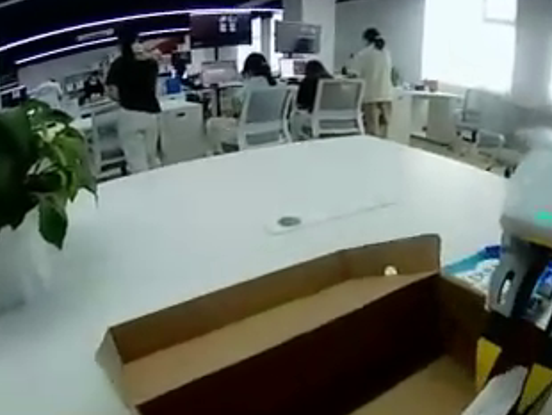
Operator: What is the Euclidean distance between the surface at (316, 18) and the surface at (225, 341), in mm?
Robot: 6421 millimetres
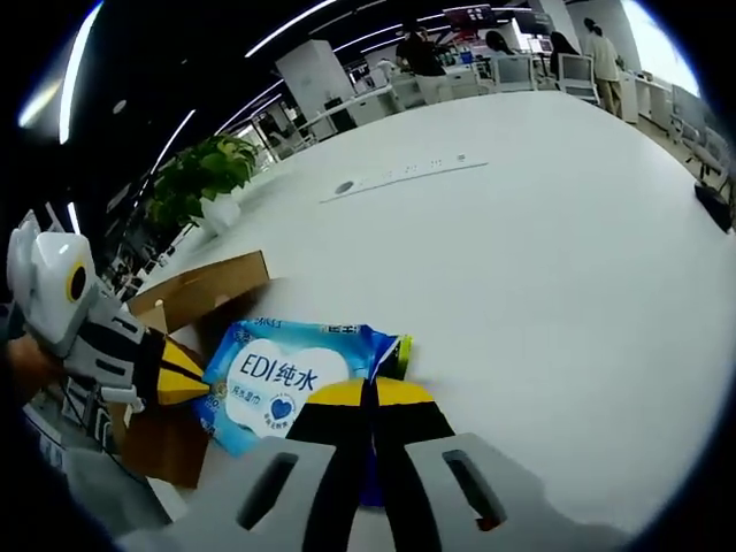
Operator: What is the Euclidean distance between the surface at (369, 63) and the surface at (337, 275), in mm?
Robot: 6190 millimetres
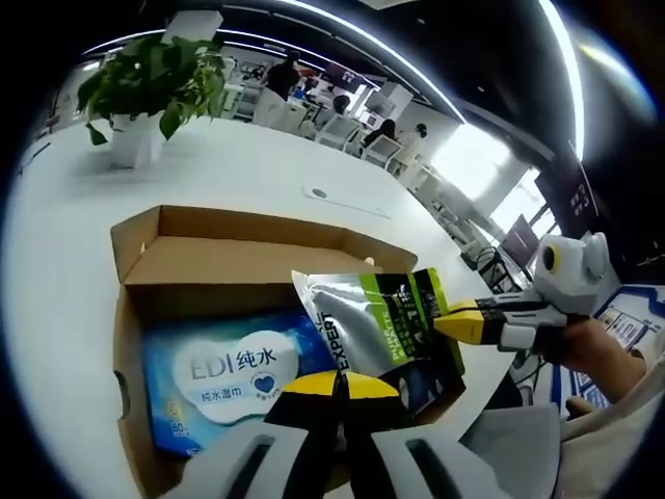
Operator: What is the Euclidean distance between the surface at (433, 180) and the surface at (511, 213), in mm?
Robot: 1804 millimetres
